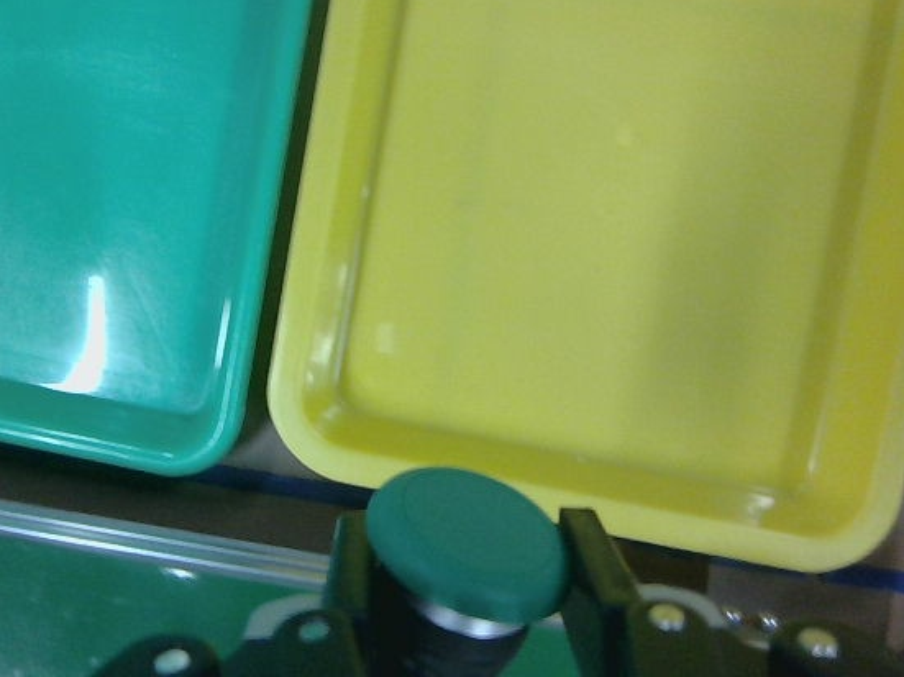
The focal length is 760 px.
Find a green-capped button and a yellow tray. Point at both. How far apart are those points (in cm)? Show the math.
Green-capped button: at (460, 536), depth: about 14.0 cm
Yellow tray: at (609, 271), depth: about 33.8 cm
Difference across the image: about 9.5 cm
Depth difference = 33.8 - 14.0 = 19.8 cm
Distance = sqrt(difference across the image^2 + depth difference^2) = sqrt(9.5^2 + 19.8^2) = 22.0 cm
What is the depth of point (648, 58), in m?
0.333
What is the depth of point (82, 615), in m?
0.285
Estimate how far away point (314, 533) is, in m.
0.346
